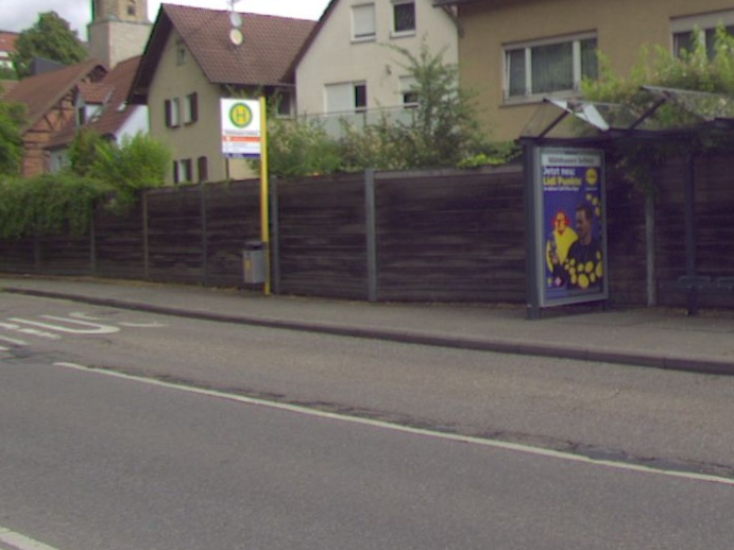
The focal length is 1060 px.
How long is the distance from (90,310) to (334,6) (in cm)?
1983

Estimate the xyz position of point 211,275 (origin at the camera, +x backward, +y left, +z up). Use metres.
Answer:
(-22.09, 2.94, 0.01)

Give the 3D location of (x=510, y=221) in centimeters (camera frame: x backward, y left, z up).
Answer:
(-1541, -209, 76)

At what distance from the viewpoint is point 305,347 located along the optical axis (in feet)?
46.2

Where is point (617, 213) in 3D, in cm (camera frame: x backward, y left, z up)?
(-1438, -347, 81)

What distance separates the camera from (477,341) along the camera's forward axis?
12299mm

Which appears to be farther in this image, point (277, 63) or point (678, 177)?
point (277, 63)

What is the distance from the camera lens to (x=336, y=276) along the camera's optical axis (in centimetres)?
1797

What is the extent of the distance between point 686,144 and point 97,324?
10.6m

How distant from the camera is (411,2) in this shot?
120 feet

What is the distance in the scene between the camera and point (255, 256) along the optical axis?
64.8ft

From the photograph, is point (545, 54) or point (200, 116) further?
point (200, 116)

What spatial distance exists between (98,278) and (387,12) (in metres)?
15.1

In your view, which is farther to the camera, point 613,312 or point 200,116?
point 200,116

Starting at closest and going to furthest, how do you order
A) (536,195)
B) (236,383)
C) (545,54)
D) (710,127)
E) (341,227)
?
(236,383) < (710,127) < (536,195) < (341,227) < (545,54)

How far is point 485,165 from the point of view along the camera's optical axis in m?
15.7

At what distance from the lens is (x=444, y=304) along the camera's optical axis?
1627 cm

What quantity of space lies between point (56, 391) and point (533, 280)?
656 centimetres

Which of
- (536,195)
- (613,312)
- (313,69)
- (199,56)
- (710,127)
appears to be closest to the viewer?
(710,127)

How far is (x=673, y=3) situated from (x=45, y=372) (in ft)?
48.8

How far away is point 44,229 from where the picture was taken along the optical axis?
1153 inches

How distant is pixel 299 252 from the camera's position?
18.9 metres

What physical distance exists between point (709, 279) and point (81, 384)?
7.51m
